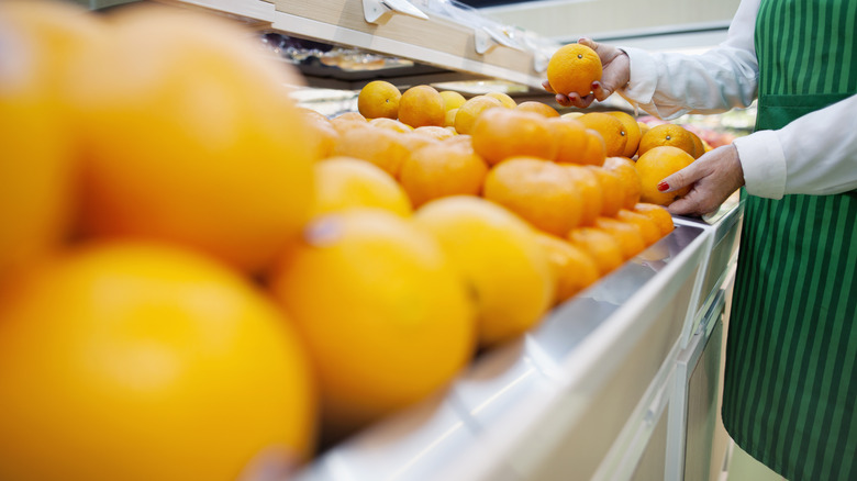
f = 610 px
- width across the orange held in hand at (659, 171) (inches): 3
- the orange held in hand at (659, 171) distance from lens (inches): 30
